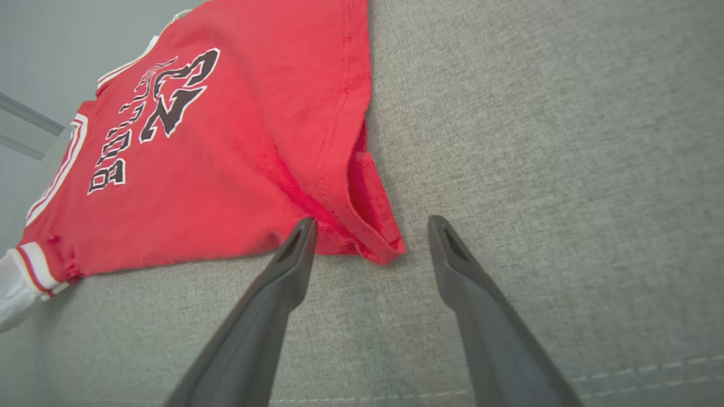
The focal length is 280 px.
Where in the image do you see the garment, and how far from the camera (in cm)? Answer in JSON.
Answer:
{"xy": [227, 170], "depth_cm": 14.5}

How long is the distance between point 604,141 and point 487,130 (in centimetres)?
3.6

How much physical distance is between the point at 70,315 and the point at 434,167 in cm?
28.4

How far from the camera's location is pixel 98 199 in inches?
8.50

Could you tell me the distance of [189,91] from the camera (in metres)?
0.204

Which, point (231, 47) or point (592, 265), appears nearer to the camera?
point (592, 265)

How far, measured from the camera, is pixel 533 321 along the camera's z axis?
0.285 ft

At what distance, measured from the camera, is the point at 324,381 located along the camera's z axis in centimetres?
11.1

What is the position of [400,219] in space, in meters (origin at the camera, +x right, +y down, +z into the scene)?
(0.015, 0.007, 0.110)

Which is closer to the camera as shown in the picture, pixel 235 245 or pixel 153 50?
pixel 235 245

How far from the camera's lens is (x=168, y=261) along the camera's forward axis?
15.7 cm

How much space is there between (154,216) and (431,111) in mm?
176

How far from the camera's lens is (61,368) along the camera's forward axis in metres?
0.195

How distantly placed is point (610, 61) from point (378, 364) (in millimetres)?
137

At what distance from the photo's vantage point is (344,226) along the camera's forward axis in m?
0.107

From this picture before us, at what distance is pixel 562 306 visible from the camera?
0.084 metres

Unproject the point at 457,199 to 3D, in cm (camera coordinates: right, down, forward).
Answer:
(3.5, -0.1, 10.3)

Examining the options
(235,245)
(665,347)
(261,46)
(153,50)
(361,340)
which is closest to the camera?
(665,347)
